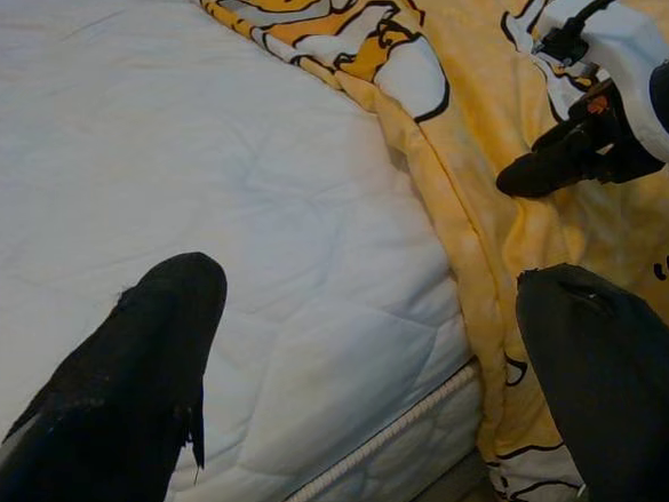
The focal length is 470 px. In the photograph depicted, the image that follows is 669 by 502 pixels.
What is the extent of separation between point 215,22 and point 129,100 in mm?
176

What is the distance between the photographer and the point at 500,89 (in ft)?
1.260

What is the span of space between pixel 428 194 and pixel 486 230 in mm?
48

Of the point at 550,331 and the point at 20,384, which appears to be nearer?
the point at 550,331

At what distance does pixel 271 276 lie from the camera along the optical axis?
1.057ft

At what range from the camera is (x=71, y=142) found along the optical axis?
0.441 m

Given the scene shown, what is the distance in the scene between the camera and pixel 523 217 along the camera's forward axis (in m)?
0.326

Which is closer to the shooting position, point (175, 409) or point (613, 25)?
point (175, 409)

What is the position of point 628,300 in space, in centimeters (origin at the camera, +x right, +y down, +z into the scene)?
(4.9, 0.8, 7.7)

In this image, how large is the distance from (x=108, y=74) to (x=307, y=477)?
47.2 cm

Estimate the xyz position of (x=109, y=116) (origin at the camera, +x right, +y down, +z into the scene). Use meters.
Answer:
(-0.226, -0.135, 0.465)

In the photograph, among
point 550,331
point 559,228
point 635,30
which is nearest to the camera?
point 550,331

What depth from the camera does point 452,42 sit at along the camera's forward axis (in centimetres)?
44.4

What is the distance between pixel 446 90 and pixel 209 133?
0.703 feet

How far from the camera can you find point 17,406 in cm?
27.4

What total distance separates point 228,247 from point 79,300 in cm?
10.7

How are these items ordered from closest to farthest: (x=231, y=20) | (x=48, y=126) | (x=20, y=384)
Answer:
(x=20, y=384) → (x=48, y=126) → (x=231, y=20)

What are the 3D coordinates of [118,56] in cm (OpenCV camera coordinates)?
(-25.6, -23.0, 54.6)

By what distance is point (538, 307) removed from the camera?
0.310ft

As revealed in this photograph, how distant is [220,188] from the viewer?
382 millimetres

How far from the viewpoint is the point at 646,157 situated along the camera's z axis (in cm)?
26.5

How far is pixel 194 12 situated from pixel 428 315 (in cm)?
52.2

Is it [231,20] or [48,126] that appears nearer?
[48,126]
